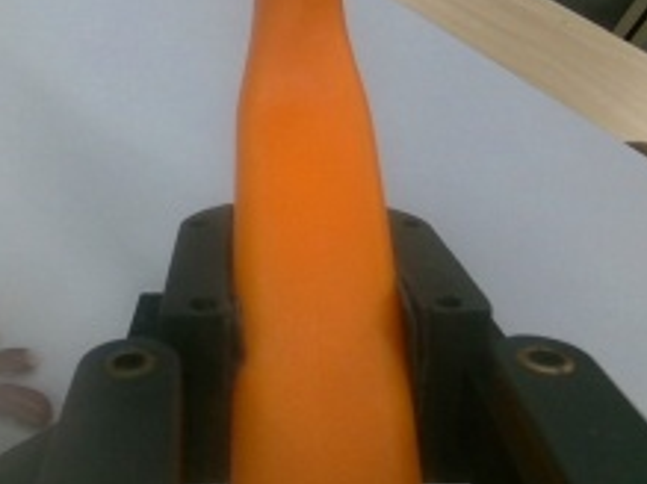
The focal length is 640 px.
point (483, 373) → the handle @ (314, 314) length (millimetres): 21
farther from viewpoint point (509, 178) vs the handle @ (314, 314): point (509, 178)
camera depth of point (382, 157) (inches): 9
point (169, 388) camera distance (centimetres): 7
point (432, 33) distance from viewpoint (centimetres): 26
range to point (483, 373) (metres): 0.08
